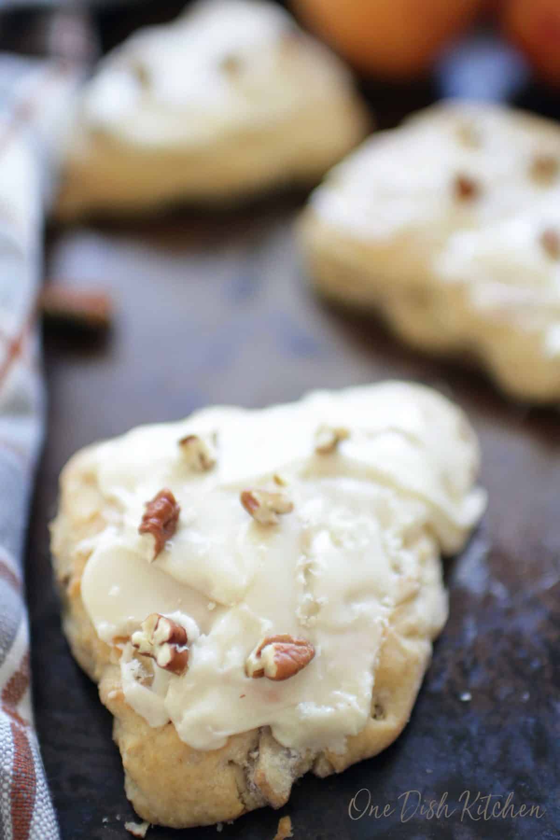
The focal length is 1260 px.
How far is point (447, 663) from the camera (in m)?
0.264
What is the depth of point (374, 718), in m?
0.246
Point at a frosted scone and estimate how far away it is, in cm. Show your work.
Location: (263, 587)
Edges: (122, 762), (428, 389)
Size in pixels = √((428 − 122)² + (762 − 389)²) = 482 px
Actual size ≈ 9.5 cm
Depth = focal length × actual size / size in pixels = 1260 × 9.5 / 482 = 24.8 cm
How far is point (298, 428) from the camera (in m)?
0.276
